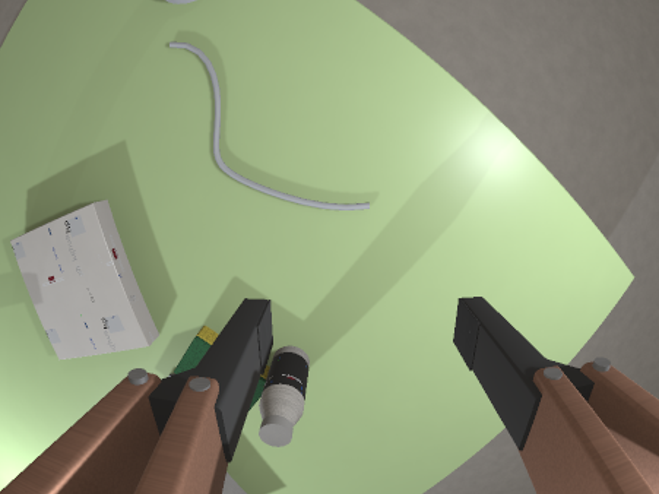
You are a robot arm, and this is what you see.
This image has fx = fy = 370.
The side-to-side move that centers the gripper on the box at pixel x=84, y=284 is 0.317m left.
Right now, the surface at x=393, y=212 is 0.275m from the gripper tips.
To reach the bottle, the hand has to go left.
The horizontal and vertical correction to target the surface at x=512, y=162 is 0.187m right and 0.048m up.
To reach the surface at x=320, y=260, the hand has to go left.
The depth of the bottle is 0.317m.
